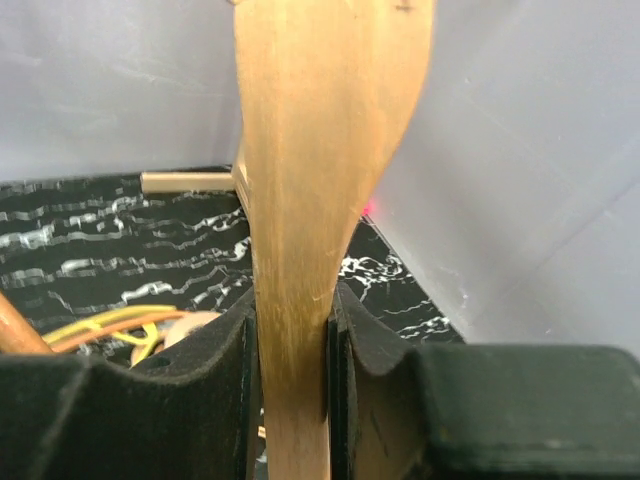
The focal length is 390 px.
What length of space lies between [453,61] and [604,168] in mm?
234

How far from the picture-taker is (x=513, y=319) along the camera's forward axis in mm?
499

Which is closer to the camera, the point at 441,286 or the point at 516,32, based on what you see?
the point at 516,32

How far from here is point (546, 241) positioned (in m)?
0.456

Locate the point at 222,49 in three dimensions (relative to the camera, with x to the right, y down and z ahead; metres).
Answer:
(-0.129, -0.255, 0.513)

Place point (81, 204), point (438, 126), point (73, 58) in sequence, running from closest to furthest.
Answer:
point (73, 58), point (81, 204), point (438, 126)

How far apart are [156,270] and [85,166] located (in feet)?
0.650

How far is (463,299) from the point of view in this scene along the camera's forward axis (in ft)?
1.821

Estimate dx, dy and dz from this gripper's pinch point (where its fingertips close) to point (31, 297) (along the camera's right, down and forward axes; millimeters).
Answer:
(-281, 37, 239)

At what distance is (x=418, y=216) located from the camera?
0.601 m

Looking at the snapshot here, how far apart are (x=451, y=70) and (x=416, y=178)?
6.09 inches

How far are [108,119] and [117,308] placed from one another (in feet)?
0.847

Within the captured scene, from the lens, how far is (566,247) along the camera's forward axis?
439 millimetres

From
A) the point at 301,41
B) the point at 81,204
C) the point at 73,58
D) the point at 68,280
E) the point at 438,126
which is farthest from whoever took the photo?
the point at 438,126

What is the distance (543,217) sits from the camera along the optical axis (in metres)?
0.456

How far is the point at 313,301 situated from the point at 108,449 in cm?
6.9

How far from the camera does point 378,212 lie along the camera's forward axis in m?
0.664

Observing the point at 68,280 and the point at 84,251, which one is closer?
the point at 68,280

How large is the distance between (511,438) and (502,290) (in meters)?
0.524

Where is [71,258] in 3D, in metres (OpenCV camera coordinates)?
(-0.277, 0.016, 0.433)

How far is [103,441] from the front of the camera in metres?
0.040

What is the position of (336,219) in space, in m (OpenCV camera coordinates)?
(0.004, -0.006, 0.098)

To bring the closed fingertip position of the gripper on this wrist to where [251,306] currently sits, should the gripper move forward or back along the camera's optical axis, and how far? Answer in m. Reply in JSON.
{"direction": "back", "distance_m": 0.034}

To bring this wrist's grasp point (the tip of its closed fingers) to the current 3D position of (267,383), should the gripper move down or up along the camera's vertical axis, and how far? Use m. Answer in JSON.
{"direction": "down", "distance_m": 0.024}

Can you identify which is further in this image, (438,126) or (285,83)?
(438,126)

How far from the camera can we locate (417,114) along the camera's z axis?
579mm

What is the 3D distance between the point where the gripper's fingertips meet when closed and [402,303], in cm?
42.4
